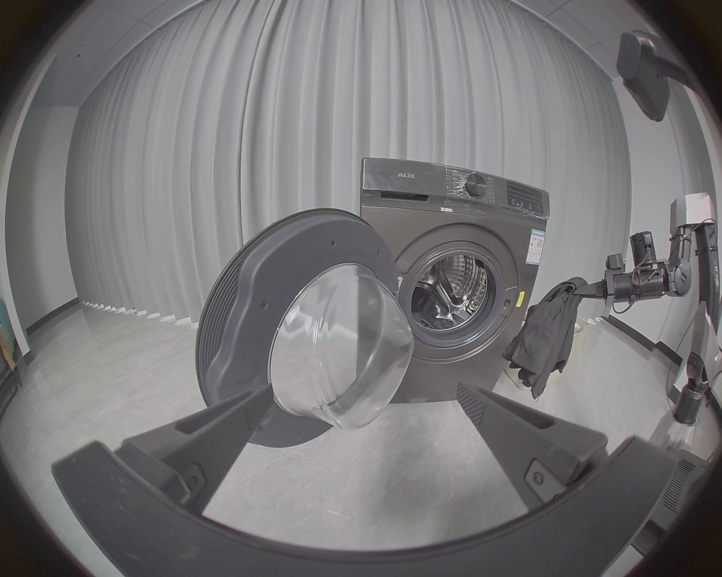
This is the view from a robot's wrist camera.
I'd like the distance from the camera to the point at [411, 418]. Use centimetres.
~66.0cm.
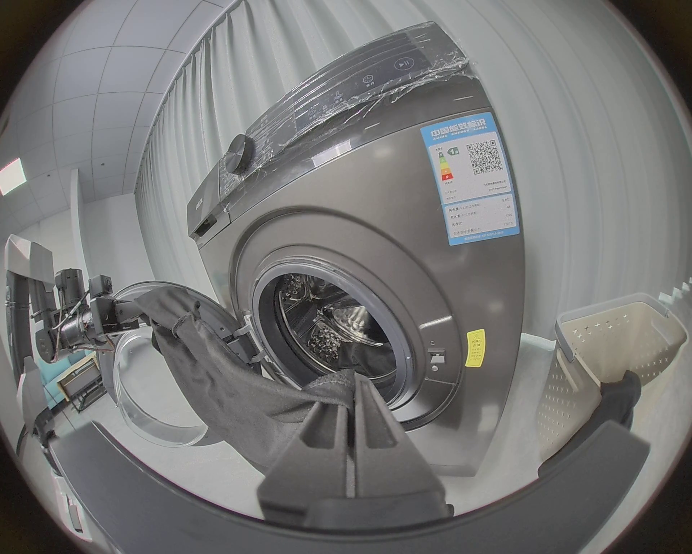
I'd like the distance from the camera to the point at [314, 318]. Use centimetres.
~67.3cm.
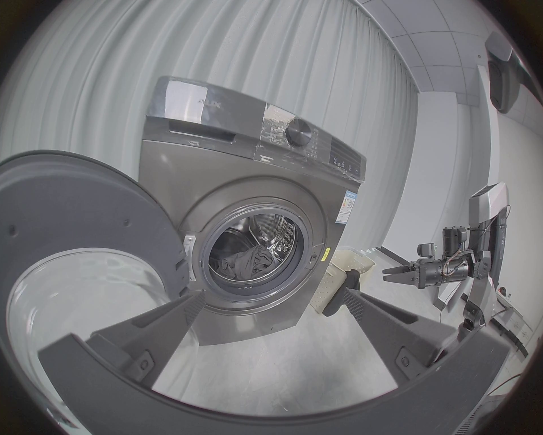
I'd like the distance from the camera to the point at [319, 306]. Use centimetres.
~77.9cm.
